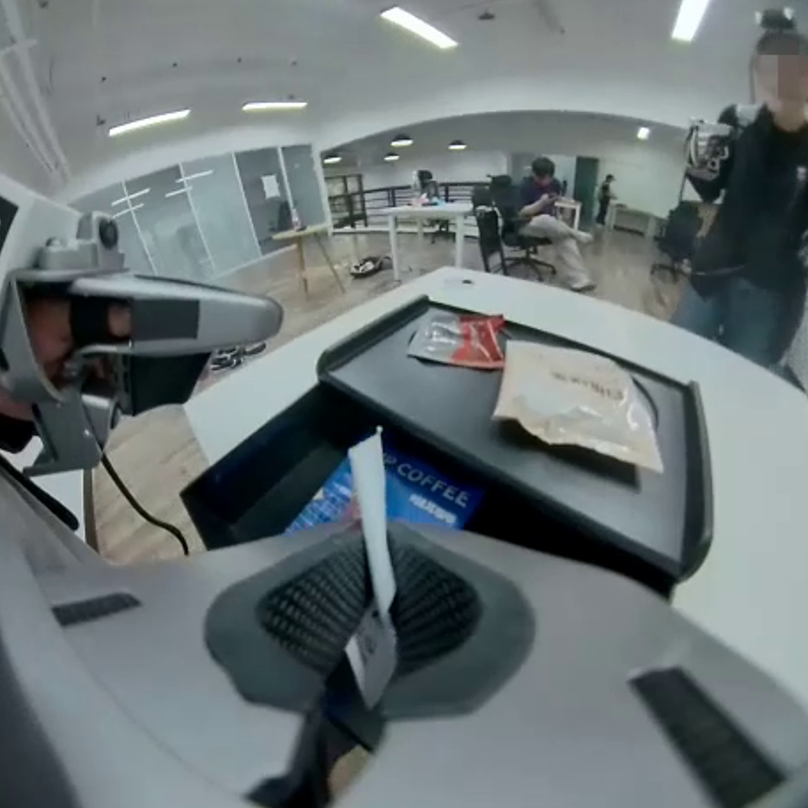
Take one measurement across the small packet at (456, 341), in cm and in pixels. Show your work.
True size ≈ 6.8 cm
Edge pixels: (410, 341), (500, 341)
Size in pixels = 500 − 410 = 90 px
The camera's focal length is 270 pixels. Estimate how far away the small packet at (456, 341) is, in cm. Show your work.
Depth = focal length × true size ÷ size in pixels = 270 × 6.8 ÷ 90 = 20.4 cm
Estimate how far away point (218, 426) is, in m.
0.262
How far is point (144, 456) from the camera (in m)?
1.208
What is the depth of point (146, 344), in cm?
9.5
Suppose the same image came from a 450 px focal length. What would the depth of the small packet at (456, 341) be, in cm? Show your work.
Depth = focal length × true size ÷ size in pixels = 450 × 6.8 ÷ 90 = 34.0 cm
